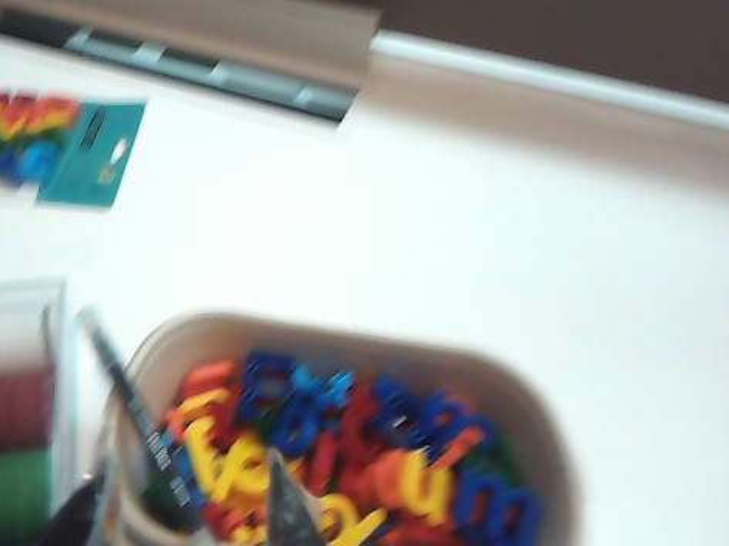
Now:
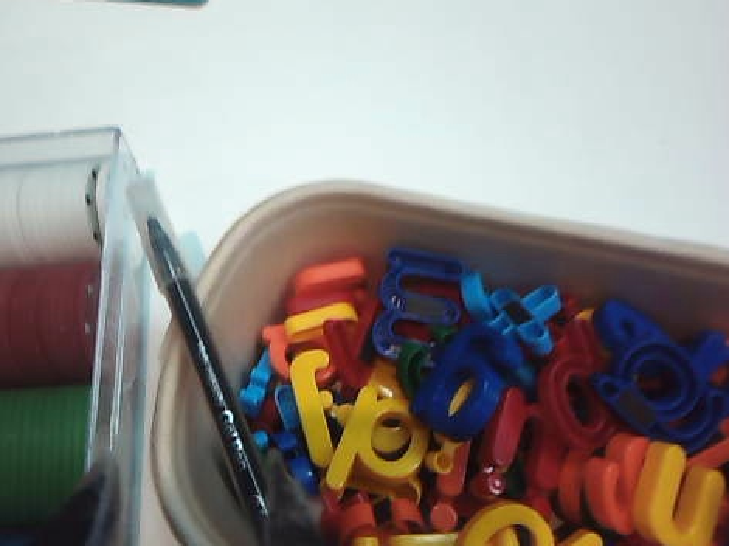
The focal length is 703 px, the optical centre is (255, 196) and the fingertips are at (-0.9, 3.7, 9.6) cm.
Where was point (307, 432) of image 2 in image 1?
[197, 474]
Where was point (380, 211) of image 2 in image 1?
[242, 329]
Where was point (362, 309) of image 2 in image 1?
[231, 391]
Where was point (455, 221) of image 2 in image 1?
[289, 333]
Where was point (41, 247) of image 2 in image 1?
[6, 361]
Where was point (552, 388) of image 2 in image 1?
[348, 424]
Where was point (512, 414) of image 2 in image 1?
[326, 445]
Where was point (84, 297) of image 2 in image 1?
[42, 390]
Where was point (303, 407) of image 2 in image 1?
[194, 458]
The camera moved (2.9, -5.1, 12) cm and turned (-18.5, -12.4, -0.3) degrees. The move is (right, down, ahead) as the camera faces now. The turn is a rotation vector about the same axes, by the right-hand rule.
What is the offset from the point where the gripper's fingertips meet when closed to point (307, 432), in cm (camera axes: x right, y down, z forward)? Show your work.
Same point in image 1: (197, 474)
Lens distortion: small
Corrected for the turn = (197, 474) rotated by (18.5, 12.4, 0.3) degrees = (349, 234)
Disparity in y = 234 - 432 = -198 px
Pixels from centre = 234 - 196 = 38 px
Depth = (focal length * move down - pixels from centre * move ahead) / disparity = (703 * (-5.1) - 38 * 12) / (-198) = (-3585.3 - 456) / (-198) = -4041.3 / (-198) = 20.4 cm
Right of the camera = (x - centre x) * depth / focal length = (307 - 255) * 20.4 / 703 = 1.5 cm
Down from the camera = (y - centre y) * depth / focal length = (432 - 196) * 20.4 / 703 = 6.8 cm
Offset = (right, down, depth) - fingertips = (1.5, 6.8, 20.4) - (-0.9, 3.7, 9.6) = (2.4, 3.1, 10.8) cm
Between the fingers? no
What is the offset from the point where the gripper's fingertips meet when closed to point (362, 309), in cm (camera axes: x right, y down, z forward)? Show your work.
Same point in image 1: (231, 391)
Lens distortion: small
Corrected for the turn = (231, 391) rotated by (18.5, 12.4, 0.3) degrees = (384, 160)
Disparity in y = 160 - 309 = -149 px
Pixels from centre = 160 - 196 = -36 px
Depth = (focal length * move down - pixels from centre * move ahead) / disparity = (703 * (-5.1) - (-36) * 12) / (-149) = (-3585.3 - (-432)) / (-149) = -3153.3 / (-149) = 21.2 cm
Right of the camera = (x - centre x) * depth / focal length = (362 - 255) * 21.2 / 703 = 3.2 cm
Down from the camera = (y - centre y) * depth / focal length = (309 - 196) * 21.2 / 703 = 3.4 cm
Offset = (right, down, depth) - fingertips = (3.2, 3.4, 21.2) - (-0.9, 3.7, 9.6) = (4.1, -0.3, 11.6) cm
Between the fingers? no
